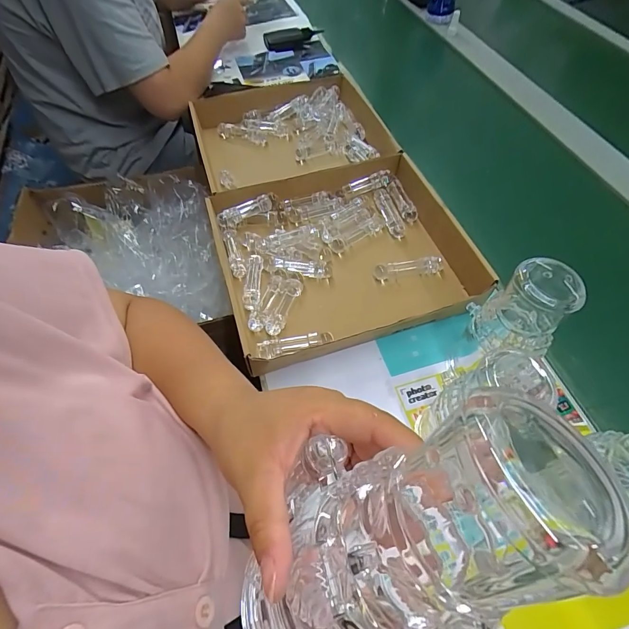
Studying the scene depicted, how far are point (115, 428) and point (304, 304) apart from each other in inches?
12.10

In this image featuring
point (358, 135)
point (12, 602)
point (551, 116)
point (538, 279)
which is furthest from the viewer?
point (551, 116)

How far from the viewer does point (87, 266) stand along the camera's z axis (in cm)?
30.7

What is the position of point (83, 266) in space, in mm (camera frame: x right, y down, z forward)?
(-191, -40, 305)

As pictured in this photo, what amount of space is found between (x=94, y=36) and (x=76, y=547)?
81.0 cm

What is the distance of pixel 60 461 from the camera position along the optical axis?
19.6cm

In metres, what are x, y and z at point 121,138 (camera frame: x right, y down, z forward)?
(-0.448, -0.410, 0.855)

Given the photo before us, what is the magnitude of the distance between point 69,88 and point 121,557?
913mm

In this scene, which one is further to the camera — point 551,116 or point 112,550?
point 551,116

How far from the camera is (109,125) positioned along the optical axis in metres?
0.832

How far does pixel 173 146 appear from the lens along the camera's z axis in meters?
1.007

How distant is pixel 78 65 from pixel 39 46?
74 mm

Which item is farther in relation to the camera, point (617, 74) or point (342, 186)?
point (617, 74)

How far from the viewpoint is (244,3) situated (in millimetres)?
883

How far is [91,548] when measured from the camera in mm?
187

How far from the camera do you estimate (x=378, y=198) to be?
0.587 m

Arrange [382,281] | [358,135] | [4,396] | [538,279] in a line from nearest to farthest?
[4,396], [538,279], [382,281], [358,135]

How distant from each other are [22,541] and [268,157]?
647 millimetres

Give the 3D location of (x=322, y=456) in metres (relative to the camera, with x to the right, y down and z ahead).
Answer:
(0.004, 0.076, 0.197)

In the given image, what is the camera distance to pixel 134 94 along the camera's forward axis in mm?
755

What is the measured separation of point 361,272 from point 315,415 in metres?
0.358

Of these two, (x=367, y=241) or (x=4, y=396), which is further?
(x=367, y=241)

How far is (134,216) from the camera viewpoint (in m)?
0.771
